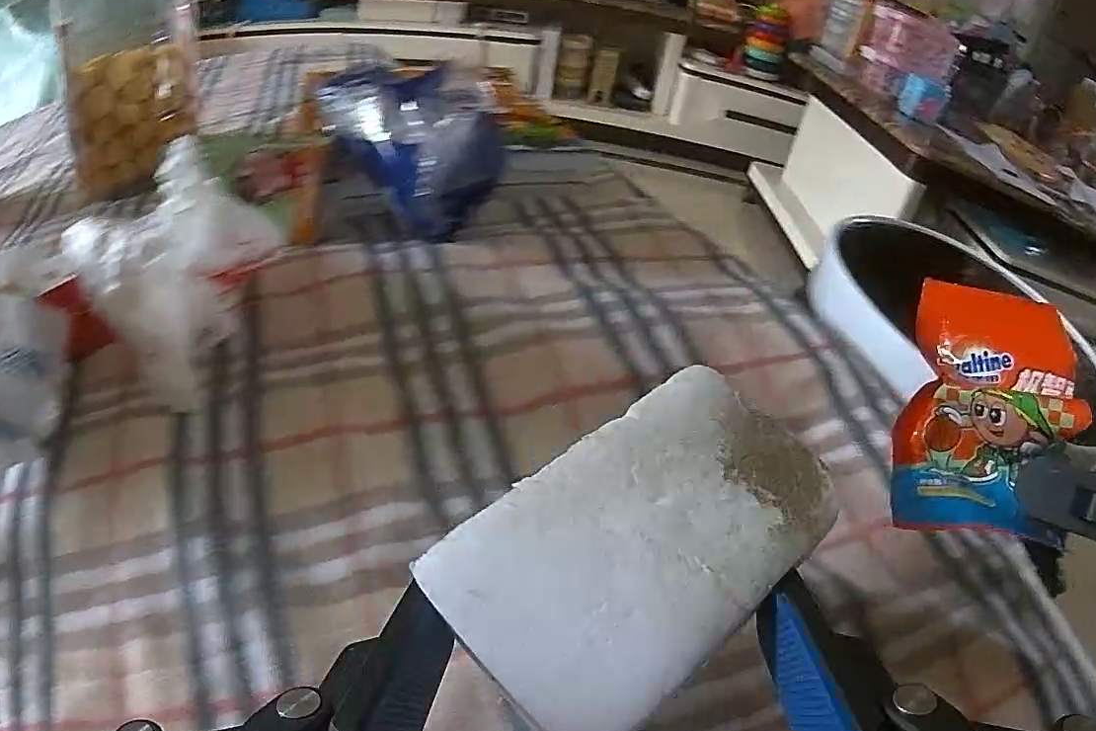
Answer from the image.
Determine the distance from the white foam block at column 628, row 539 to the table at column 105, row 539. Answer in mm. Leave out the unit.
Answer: 152
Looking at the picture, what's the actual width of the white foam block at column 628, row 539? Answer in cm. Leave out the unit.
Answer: 4.6
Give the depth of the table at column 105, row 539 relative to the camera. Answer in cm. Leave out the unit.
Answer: 12.9
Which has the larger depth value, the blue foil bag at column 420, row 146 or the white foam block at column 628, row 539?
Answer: blue foil bag
